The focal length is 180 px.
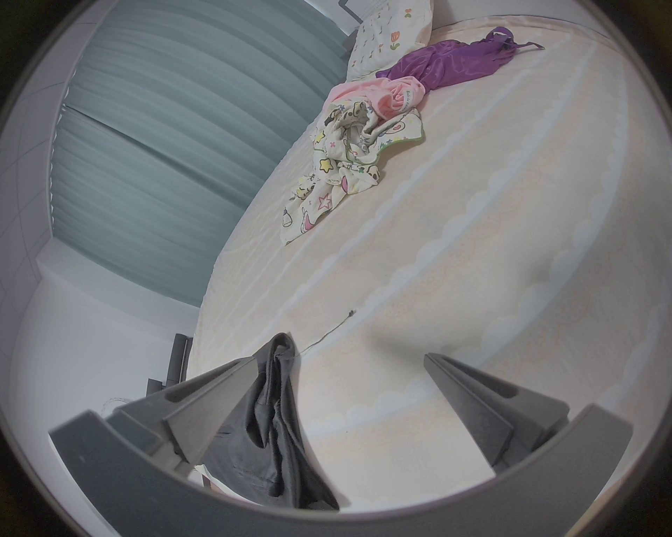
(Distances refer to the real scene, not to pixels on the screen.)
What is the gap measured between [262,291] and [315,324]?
0.19 m

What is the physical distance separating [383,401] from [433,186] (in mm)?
188

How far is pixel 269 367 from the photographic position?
7.55 inches

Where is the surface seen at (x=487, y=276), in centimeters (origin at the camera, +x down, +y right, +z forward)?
(0.5, 9.8, 9.6)

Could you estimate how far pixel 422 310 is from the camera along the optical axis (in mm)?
120

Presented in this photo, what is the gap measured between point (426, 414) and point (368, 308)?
93 mm

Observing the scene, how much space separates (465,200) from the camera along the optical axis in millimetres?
124

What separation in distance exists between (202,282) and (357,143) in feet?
7.93

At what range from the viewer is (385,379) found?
118mm

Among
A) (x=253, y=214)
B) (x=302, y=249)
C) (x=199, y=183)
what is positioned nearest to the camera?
(x=302, y=249)

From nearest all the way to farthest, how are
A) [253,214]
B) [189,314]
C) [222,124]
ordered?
[253,214] → [222,124] → [189,314]

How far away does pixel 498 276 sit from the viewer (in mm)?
91

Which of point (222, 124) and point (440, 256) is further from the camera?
point (222, 124)

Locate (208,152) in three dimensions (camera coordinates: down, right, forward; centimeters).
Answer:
(-91.1, -99.9, 108.6)

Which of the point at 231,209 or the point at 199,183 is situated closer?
the point at 199,183

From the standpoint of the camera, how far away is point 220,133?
102.4 centimetres

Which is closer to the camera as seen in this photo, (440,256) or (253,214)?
(440,256)

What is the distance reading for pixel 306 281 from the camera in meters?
0.24

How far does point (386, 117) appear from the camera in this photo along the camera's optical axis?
0.21 m

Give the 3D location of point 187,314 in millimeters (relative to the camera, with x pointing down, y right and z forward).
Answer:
(614, -1989, 1973)

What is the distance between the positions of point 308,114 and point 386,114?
53.13 inches

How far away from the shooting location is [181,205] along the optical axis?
129.2cm

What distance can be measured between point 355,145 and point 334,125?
4.3 centimetres
